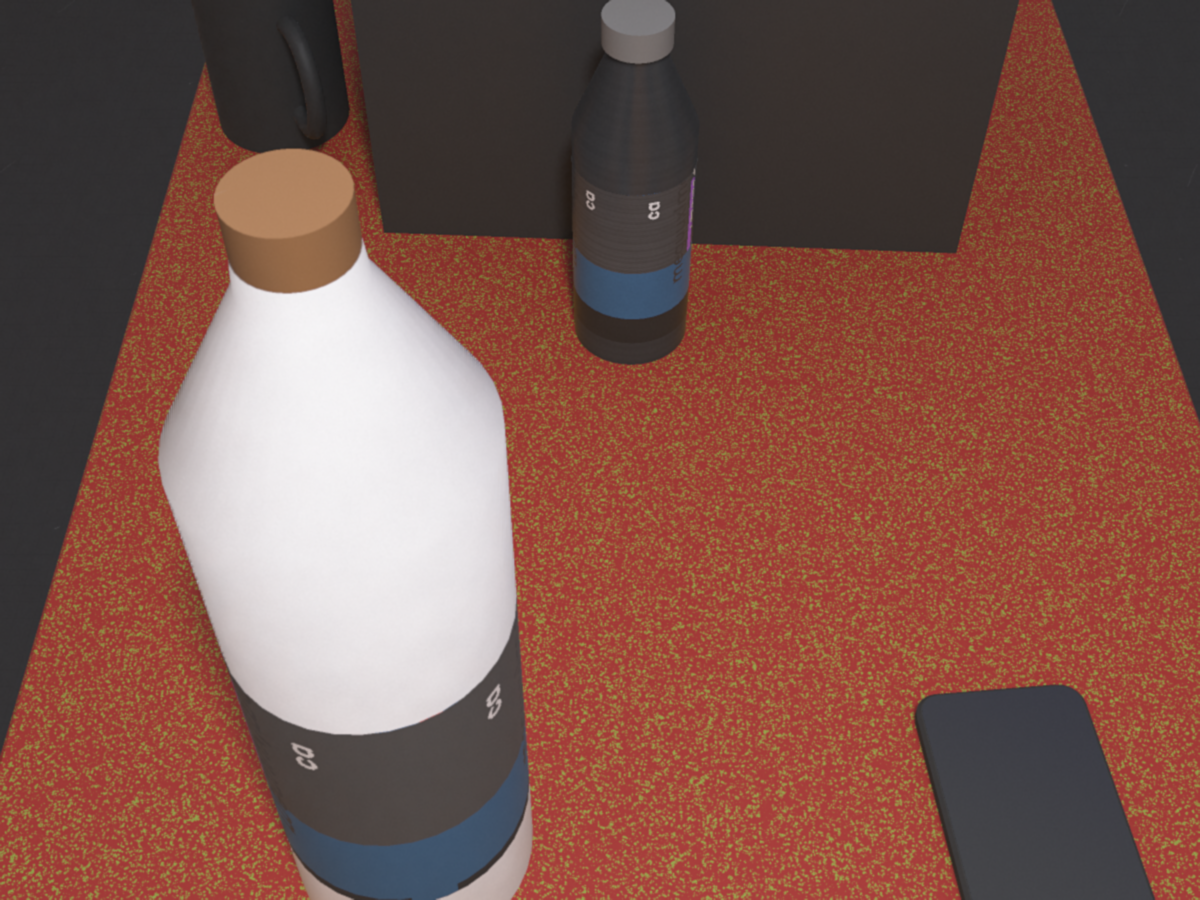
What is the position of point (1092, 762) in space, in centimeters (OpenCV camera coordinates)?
(19.0, 12.0, 56.8)

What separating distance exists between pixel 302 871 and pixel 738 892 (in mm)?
158

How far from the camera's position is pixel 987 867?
21.27 inches

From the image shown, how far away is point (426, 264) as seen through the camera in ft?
2.501

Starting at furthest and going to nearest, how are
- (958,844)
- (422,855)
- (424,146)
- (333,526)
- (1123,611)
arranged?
(424,146)
(1123,611)
(958,844)
(422,855)
(333,526)

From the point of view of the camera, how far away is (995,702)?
585 mm

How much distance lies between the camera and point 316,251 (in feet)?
1.035

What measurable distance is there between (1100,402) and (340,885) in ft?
1.379

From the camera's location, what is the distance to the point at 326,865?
48.5 centimetres

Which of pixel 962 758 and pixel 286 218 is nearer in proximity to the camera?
pixel 286 218

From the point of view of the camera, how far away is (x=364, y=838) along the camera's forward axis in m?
0.459

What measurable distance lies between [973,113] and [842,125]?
6.2 centimetres

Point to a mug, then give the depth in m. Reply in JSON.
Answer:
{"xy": [272, 70], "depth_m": 0.779}

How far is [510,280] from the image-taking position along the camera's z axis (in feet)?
2.476

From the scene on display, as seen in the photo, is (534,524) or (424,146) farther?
(424,146)

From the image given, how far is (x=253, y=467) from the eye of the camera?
1.126 feet

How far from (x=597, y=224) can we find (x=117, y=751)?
0.298 meters

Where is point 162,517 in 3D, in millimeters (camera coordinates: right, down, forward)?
(-194, 30, 655)
